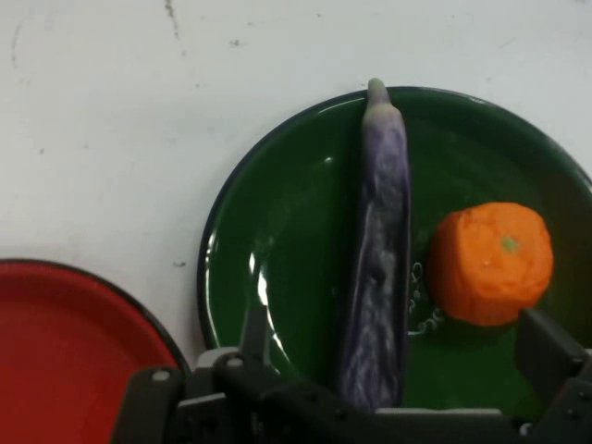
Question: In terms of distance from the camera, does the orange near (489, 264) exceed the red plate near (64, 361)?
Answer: no

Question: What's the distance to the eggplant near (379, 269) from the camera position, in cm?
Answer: About 28.6cm.

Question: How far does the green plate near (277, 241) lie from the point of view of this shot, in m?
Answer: Somewhere near 0.332m.

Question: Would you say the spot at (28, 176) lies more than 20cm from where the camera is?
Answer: yes

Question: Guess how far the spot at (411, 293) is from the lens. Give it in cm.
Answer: Estimated at 31.6cm.

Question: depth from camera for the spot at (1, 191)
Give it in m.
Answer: About 0.365m from the camera.

